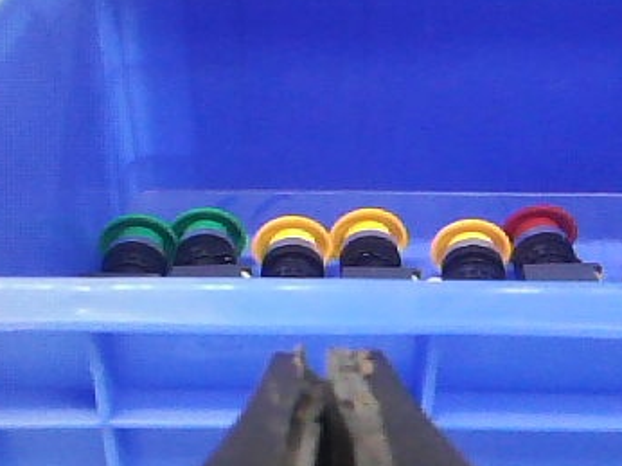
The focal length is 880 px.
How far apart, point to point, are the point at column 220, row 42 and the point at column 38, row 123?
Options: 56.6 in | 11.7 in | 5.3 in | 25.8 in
5.3 in
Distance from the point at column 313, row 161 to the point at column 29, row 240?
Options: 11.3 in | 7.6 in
7.6 in
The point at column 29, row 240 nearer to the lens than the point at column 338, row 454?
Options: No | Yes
No
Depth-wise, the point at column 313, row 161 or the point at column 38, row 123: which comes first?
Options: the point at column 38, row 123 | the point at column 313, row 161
the point at column 38, row 123
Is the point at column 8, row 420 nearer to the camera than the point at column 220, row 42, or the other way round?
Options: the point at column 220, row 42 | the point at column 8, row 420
the point at column 8, row 420
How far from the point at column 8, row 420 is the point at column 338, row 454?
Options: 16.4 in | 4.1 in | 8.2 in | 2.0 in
4.1 in
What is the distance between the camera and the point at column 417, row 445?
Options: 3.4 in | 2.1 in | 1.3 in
3.4 in
